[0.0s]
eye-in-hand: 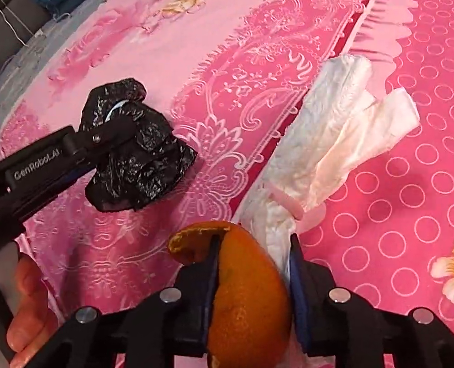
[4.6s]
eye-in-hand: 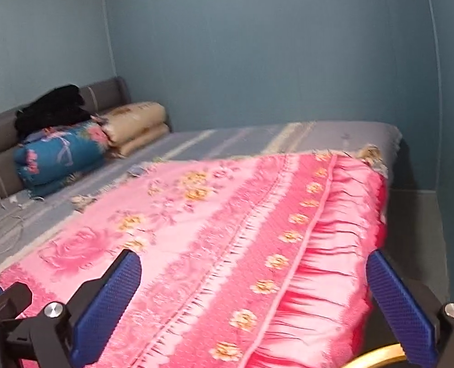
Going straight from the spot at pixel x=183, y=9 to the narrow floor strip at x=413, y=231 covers 2200 millimetres.
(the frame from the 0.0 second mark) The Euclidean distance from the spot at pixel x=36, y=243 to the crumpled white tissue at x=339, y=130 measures 316 millimetres.
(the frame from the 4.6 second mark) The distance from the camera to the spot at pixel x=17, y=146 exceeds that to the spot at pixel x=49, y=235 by 666 millimetres.
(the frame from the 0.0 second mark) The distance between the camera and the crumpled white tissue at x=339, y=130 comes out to 104 millimetres.
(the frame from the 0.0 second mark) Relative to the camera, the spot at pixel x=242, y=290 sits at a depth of 88 millimetres.
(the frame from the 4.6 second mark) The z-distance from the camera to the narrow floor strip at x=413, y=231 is 1220 millimetres.
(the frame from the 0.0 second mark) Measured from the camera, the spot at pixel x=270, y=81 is 219 millimetres away.
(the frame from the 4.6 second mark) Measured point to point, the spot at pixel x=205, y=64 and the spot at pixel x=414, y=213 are 1771 millimetres apart.
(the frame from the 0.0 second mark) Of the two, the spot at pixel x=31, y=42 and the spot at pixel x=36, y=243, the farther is the spot at pixel x=31, y=42.
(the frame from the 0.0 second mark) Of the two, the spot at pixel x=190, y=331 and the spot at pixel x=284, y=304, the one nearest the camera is the spot at pixel x=190, y=331.
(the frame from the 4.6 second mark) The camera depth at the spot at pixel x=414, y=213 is 1338 millimetres.
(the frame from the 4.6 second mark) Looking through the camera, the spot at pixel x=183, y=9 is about 1872 millimetres away.
